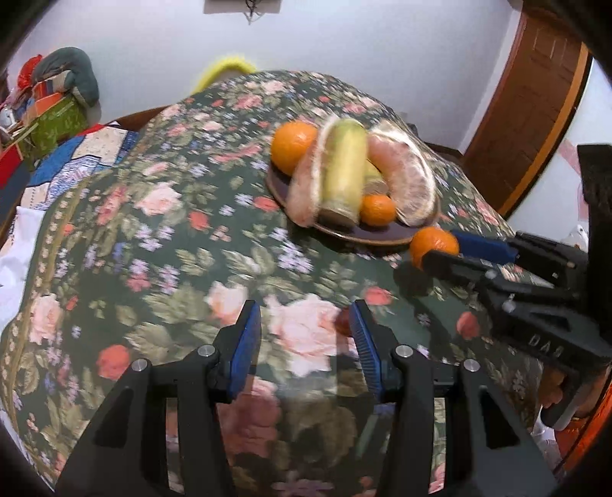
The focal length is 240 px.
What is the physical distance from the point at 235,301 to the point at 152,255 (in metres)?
0.074

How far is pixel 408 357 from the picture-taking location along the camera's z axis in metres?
0.068

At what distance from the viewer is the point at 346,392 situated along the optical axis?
4.55 inches

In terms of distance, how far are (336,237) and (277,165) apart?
94 millimetres

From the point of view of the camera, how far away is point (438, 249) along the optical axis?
134 mm

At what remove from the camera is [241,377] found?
0.254ft

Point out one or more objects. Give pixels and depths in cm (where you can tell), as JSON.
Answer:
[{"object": "plate", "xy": [344, 235], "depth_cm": 18.4}, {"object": "wooden door", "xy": [536, 99]}]

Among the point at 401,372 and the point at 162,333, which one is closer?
the point at 401,372

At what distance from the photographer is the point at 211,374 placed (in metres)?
0.069

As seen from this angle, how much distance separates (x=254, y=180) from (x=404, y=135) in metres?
0.160

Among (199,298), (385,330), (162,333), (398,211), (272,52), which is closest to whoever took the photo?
(385,330)

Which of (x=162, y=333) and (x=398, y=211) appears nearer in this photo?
(x=162, y=333)

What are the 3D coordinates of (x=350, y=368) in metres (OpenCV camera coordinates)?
(0.026, 0.074, 0.126)

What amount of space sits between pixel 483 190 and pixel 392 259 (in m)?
2.158

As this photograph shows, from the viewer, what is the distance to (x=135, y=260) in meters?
0.135

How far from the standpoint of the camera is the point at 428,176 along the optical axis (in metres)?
0.196

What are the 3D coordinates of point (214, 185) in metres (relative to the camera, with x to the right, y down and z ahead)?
(-0.091, -0.060, 0.213)

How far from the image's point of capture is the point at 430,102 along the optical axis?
1.437 metres
